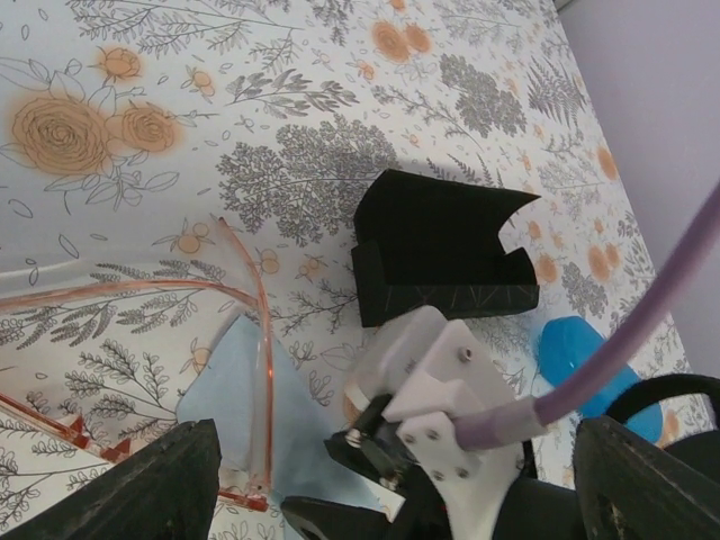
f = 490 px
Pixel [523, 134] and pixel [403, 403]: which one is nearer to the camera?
Pixel [403, 403].
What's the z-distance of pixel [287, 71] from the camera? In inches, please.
13.5 inches.
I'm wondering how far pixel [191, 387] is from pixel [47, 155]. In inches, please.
5.1 inches.
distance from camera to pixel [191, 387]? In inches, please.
9.7 inches.
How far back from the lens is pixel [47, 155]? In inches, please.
9.4 inches.
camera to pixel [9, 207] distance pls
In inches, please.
8.8 inches.
